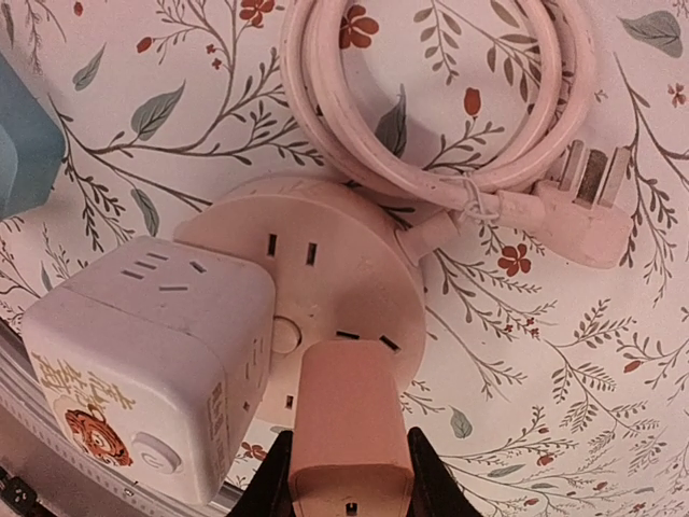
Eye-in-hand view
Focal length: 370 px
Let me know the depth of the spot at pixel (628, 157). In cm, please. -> 10.9 cm
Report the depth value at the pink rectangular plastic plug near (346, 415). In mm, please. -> 77 mm
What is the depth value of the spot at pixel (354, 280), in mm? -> 113 mm
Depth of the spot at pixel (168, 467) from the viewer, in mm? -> 70 mm
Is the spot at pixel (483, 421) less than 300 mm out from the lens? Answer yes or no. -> yes
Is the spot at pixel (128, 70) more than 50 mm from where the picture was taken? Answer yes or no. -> yes
